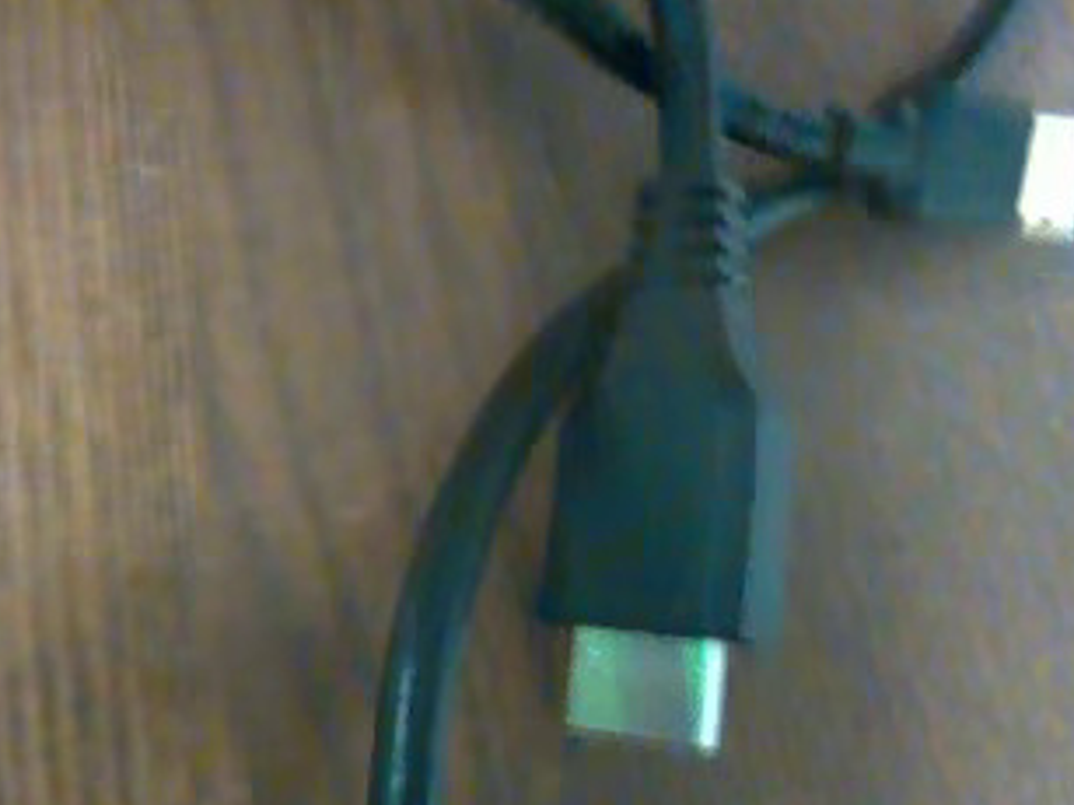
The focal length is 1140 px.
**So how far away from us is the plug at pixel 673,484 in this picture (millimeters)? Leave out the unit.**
103

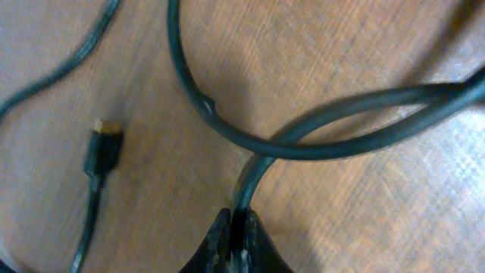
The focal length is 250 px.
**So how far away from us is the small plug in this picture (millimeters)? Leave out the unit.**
120

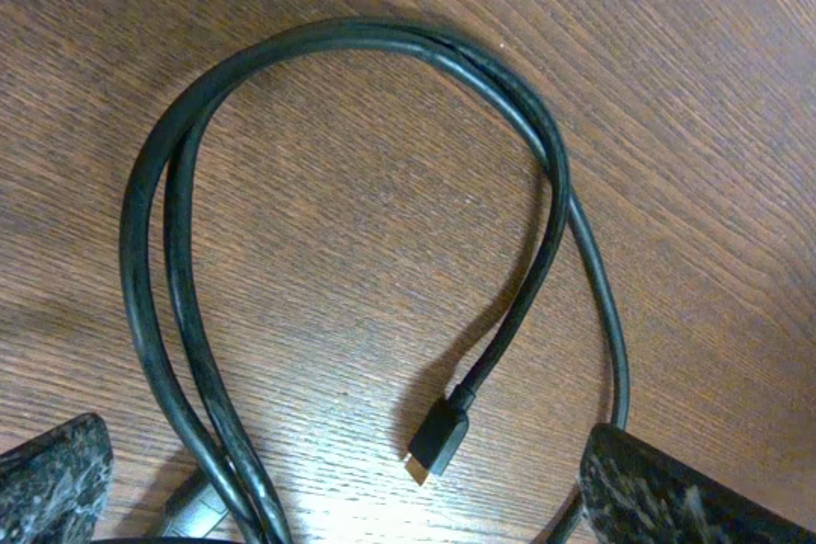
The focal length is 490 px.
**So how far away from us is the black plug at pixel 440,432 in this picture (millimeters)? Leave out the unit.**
165

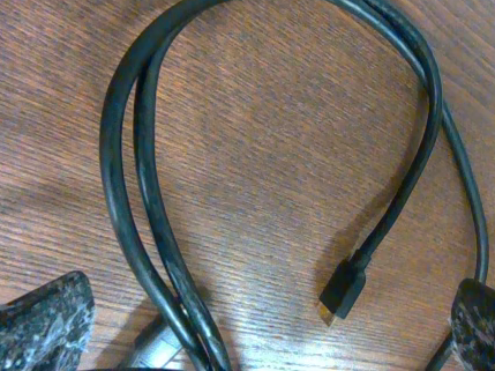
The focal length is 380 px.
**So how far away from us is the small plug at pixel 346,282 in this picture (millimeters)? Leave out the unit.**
165

